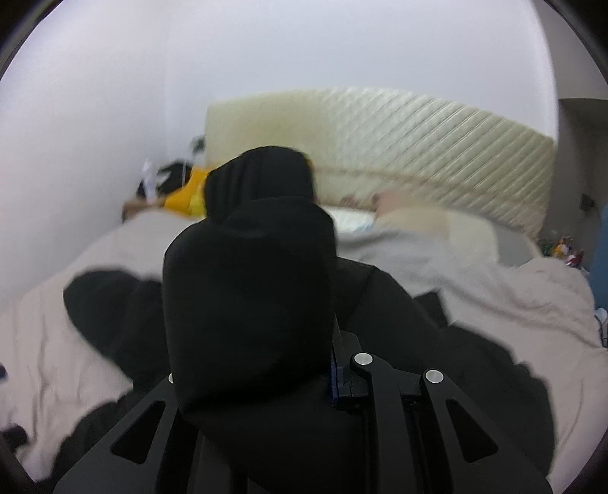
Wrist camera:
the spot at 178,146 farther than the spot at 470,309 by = 85.5 centimeters
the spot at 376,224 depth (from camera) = 64.3 centimeters
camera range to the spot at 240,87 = 90.2 centimeters
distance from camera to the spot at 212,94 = 96.3 centimeters
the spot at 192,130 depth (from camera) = 111.2 centimeters
